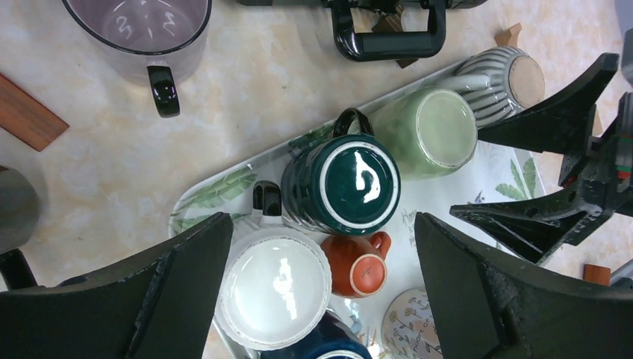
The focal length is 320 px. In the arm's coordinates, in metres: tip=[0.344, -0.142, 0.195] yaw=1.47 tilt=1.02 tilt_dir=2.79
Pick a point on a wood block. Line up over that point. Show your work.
Wood block: pixel (29, 121)
Where the gripper would land: (272, 217)
Offset right in the picture ≈ -0.175 m
Offset up in the picture ≈ 0.073 m
Picture right, in the arm's axes = (cos(yaw), sin(yaw)) = (cos(1.47), sin(1.47)) = (0.101, 0.995)
Picture up, in the arm's axes = (-sin(yaw), cos(yaw)) = (-0.995, 0.101)
Move = offset right * picture right + offset up * picture up = -0.175 * (0.101, 0.995) + 0.073 * (-0.995, 0.101) = (-0.090, -0.167) m
New position = tip + move = (0.344, -0.142) + (-0.090, -0.167) = (0.254, -0.309) m
Length of the move = sqrt((-0.090)^2 + (-0.167)^2) = 0.190 m
Lined up before moving (within 0.02 m)? 0.190 >= 0.02, so no
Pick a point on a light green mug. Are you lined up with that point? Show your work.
Light green mug: pixel (425, 129)
Where the gripper would land: (272, 217)
Offset right in the picture ≈ 0.129 m
Offset up in the picture ≈ 0.075 m
Picture right, in the arm's axes = (cos(yaw), sin(yaw)) = (cos(1.47), sin(1.47)) = (0.101, 0.995)
Picture up, in the arm's axes = (-sin(yaw), cos(yaw)) = (-0.995, 0.101)
Move = offset right * picture right + offset up * picture up = 0.129 * (0.101, 0.995) + 0.075 * (-0.995, 0.101) = (-0.062, 0.136) m
New position = tip + move = (0.344, -0.142) + (-0.062, 0.136) = (0.282, -0.006) m
Length of the move = sqrt((-0.062)^2 + 0.136^2) = 0.149 m
Lined up (within 0.02 m)? 0.149 >= 0.02, so no
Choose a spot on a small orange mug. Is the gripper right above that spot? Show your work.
Small orange mug: pixel (354, 253)
Where the gripper would land: (272, 217)
Offset right in the picture ≈ 0.083 m
Offset up in the picture ≈ -0.034 m
Picture right, in the arm's axes = (cos(yaw), sin(yaw)) = (cos(1.47), sin(1.47)) = (0.101, 0.995)
Picture up, in the arm's axes = (-sin(yaw), cos(yaw)) = (-0.995, 0.101)
Move = offset right * picture right + offset up * picture up = 0.083 * (0.101, 0.995) + (-0.034) * (-0.995, 0.101) = (0.042, 0.079) m
New position = tip + move = (0.344, -0.142) + (0.042, 0.079) = (0.386, -0.063) m
Length of the move = sqrt(0.042^2 + 0.079^2) = 0.089 m
Lined up (within 0.02 m)? 0.089 >= 0.02, so no
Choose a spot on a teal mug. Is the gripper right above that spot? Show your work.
Teal mug: pixel (341, 176)
Where the gripper would land: (272, 217)
Offset right in the picture ≈ 0.051 m
Offset up in the picture ≈ 0.032 m
Picture right, in the arm's axes = (cos(yaw), sin(yaw)) = (cos(1.47), sin(1.47)) = (0.101, 0.995)
Picture up, in the arm's axes = (-sin(yaw), cos(yaw)) = (-0.995, 0.101)
Move = offset right * picture right + offset up * picture up = 0.051 * (0.101, 0.995) + 0.032 * (-0.995, 0.101) = (-0.027, 0.054) m
New position = tip + move = (0.344, -0.142) + (-0.027, 0.054) = (0.317, -0.088) m
Length of the move = sqrt((-0.027)^2 + 0.054^2) = 0.060 m
Lined up (within 0.02 m)? 0.060 >= 0.02, so no
